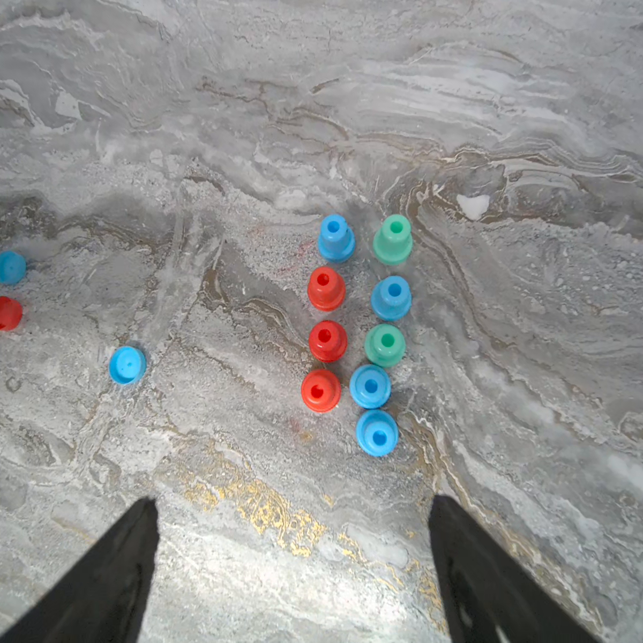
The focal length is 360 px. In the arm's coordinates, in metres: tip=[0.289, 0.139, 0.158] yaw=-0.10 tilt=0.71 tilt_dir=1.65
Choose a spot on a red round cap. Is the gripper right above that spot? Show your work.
Red round cap: at (328, 338)
Where the gripper would land: (331, 451)
Error right in the image ≈ 0.000 m
Error up in the image ≈ 0.065 m
Image right, in the arm's axes = (cos(yaw), sin(yaw)) = (cos(-0.10), sin(-0.10)) = (0.995, -0.100)
Image up, in the arm's axes = (-sin(yaw), cos(yaw)) = (0.100, 0.995)
Move = error right * image right + error up * image up = 0.000 * (0.995, -0.100) + 0.065 * (0.100, 0.995) = (0.007, 0.065) m
Target = tip + move = (0.289, 0.139) + (0.007, 0.065) = (0.296, 0.204) m
Distance to move = sqrt(0.007^2 + 0.065^2) = 0.065 m
Lined up (within 0.02 m)? 0.065 >= 0.02, so no
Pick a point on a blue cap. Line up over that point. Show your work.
Blue cap: at (335, 233)
Where the gripper would land: (331, 451)
Error right in the image ≈ 0.006 m
Error up in the image ≈ 0.126 m
Image right, in the arm's axes = (cos(yaw), sin(yaw)) = (cos(-0.10), sin(-0.10)) = (0.995, -0.100)
Image up, in the arm's axes = (-sin(yaw), cos(yaw)) = (0.100, 0.995)
Move = error right * image right + error up * image up = 0.006 * (0.995, -0.100) + 0.126 * (0.100, 0.995) = (0.019, 0.125) m
Target = tip + move = (0.289, 0.139) + (0.019, 0.125) = (0.308, 0.264) m
Distance to move = sqrt(0.019^2 + 0.125^2) = 0.126 m
Lined up to begin with (within 0.02 m)? 0.126 >= 0.02, so no
